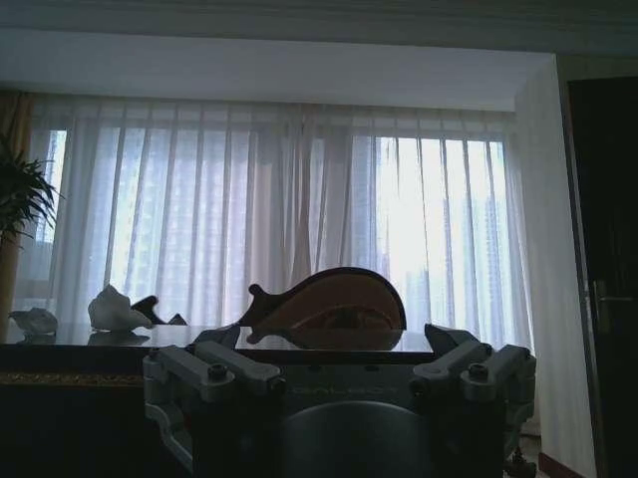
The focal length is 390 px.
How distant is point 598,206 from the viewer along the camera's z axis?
70.80 inches

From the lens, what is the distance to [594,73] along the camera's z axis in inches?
81.06

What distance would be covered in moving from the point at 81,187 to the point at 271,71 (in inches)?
62.57

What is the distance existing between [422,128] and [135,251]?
226.5 centimetres

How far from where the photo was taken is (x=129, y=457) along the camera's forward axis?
15.63 inches

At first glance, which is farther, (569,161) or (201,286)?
(201,286)

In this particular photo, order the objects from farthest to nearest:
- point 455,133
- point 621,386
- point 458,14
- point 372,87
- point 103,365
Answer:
point 455,133
point 372,87
point 458,14
point 621,386
point 103,365

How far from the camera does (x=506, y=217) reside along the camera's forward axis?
9.379ft

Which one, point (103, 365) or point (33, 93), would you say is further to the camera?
point (33, 93)

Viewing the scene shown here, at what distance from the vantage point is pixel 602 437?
5.464 ft

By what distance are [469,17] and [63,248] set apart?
9.491 feet

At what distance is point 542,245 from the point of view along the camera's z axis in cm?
214.3

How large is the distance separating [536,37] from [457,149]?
0.964 meters

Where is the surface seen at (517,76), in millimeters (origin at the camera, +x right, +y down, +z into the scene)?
(1187, -977, 2279)

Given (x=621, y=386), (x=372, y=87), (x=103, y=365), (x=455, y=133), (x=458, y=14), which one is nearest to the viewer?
(x=103, y=365)

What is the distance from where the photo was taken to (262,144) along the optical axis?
2.851m

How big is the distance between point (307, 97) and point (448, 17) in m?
0.984

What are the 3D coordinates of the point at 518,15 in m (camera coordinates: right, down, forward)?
(1.074, -1.203, 2.051)

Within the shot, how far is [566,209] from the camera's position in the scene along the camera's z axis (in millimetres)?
1937

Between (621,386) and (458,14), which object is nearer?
(621,386)

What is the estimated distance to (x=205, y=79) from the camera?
2433mm

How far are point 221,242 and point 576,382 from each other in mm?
2186

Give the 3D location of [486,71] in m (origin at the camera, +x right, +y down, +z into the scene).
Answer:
(0.988, -0.990, 2.243)
